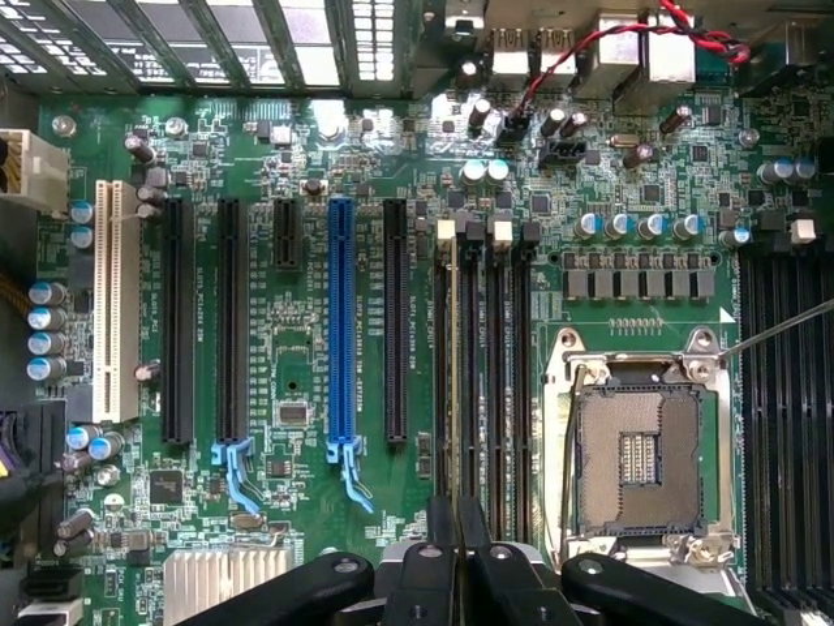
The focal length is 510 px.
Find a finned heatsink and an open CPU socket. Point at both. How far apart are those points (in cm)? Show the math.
Finned heatsink: at (223, 574), depth: about 18.8 cm
Open CPU socket: at (645, 450), depth: about 20.2 cm
Offset in the image plane: about 16.8 cm
Depth offset = 20.2 - 18.8 = 1.4 cm
Distance = sqrt(offset in the image plane^2 + depth offset^2) = sqrt(16.8^2 + 1.4^2) = 16.9 cm
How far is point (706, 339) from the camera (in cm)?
20.6
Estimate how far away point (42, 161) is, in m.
0.18
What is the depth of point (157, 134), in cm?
19.7
